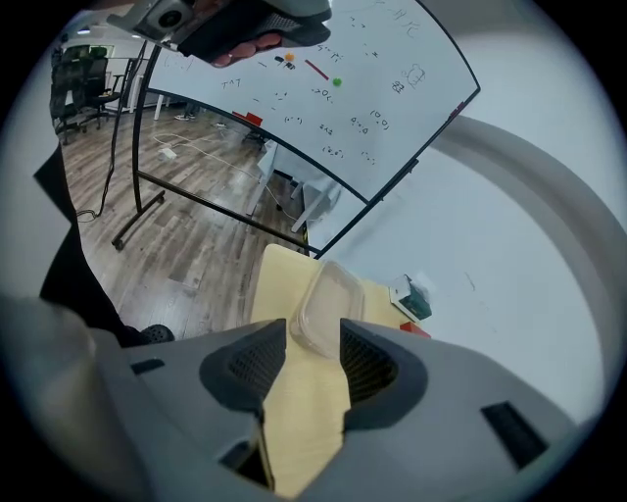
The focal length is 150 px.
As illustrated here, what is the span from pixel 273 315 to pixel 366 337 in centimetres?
16.1

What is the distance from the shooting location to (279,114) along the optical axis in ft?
1.346

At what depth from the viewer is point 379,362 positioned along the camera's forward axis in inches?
2.42

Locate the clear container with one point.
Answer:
(328, 300)

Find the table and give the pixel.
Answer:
[304,421]

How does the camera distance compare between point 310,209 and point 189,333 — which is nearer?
point 189,333

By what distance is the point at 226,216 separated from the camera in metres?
1.183

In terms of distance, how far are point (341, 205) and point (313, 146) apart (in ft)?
2.489

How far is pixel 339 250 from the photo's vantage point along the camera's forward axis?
104.4 centimetres

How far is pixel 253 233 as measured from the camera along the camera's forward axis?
125.7 cm

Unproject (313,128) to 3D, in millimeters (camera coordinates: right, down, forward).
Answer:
(4, -439, 457)

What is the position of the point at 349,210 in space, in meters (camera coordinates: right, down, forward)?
(0.291, -0.294, 1.114)

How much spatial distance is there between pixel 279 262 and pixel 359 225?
80.5 centimetres

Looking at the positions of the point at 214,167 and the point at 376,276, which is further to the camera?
the point at 214,167

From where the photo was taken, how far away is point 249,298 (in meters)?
0.891

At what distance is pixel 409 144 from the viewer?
1.596ft

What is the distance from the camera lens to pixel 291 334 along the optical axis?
0.196 m

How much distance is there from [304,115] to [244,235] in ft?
3.313

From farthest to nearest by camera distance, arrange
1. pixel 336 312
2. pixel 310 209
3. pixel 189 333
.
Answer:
1. pixel 310 209
2. pixel 189 333
3. pixel 336 312
